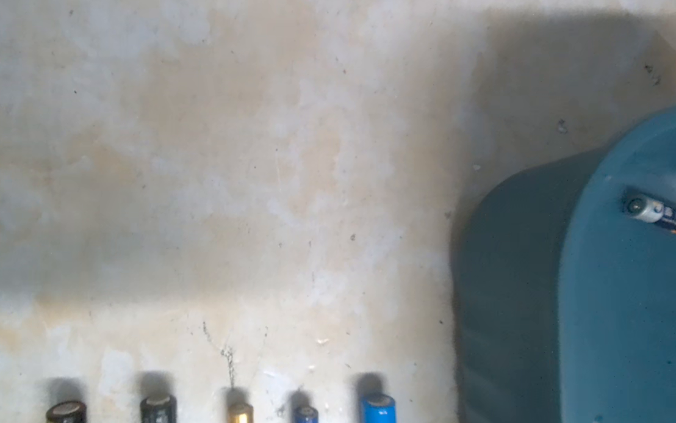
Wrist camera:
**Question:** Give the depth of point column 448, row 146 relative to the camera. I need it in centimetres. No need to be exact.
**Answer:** Approx. 19 cm.

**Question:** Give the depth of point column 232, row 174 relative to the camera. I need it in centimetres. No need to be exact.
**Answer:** Approx. 16 cm.

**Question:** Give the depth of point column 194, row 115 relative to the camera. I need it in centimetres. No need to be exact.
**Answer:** Approx. 16 cm.

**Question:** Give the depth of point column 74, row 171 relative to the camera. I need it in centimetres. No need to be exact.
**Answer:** Approx. 14 cm.

